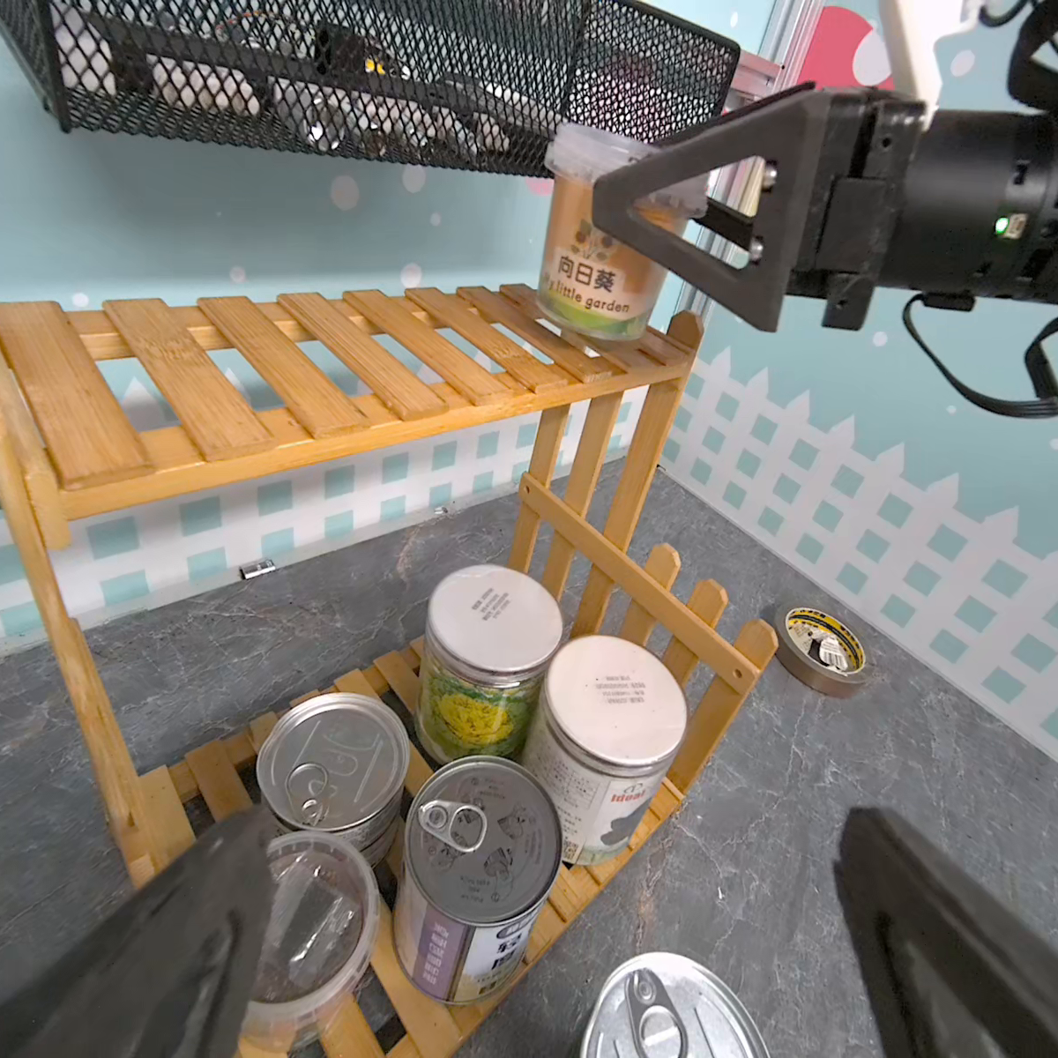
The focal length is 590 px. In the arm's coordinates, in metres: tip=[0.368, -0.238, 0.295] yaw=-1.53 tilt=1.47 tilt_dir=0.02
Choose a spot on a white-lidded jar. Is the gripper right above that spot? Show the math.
White-lidded jar: at (496, 622)
Going straight down, the gripper lands: below the image
Offset right in the image ~ 0.000 m
Offset up in the image ~ 0.214 m
Image right, in the arm's axes = (cos(yaw), sin(yaw)) = (cos(-1.53), sin(-1.53)) = (0.041, -0.999)
Image up, in the arm's axes = (-sin(yaw), cos(yaw)) = (0.999, 0.041)
Move = offset right * image right + offset up * image up = 0.000 * (0.041, -0.999) + 0.214 * (0.999, 0.041) = (0.214, 0.009) m
Goal = tip + move = (0.368, -0.238) + (0.214, 0.009) = (0.582, -0.229) m
Distance to move = sqrt(0.214**2 + 0.009**2) = 0.214 m
Lined up (within 0.02 m)? 0.214 >= 0.02, so no
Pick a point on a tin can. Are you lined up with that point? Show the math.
Tin can: at (484, 839)
Going straight down, the gripper lands: below the image
Offset right in the image ~ 0.005 m
Offset up in the image ~ 0.101 m
Image right, in the arm's axes = (cos(yaw), sin(yaw)) = (cos(-1.53), sin(-1.53)) = (0.041, -0.999)
Image up, in the arm's axes = (-sin(yaw), cos(yaw)) = (0.999, 0.041)
Move = offset right * image right + offset up * image up = 0.005 * (0.041, -0.999) + 0.101 * (0.999, 0.041) = (0.101, -0.001) m
Goal = tip + move = (0.368, -0.238) + (0.101, -0.001) = (0.469, -0.239) m
Distance to move = sqrt(0.101**2 + (-0.001)**2) = 0.101 m
Lined up (within 0.02 m)? 0.101 >= 0.02, so no
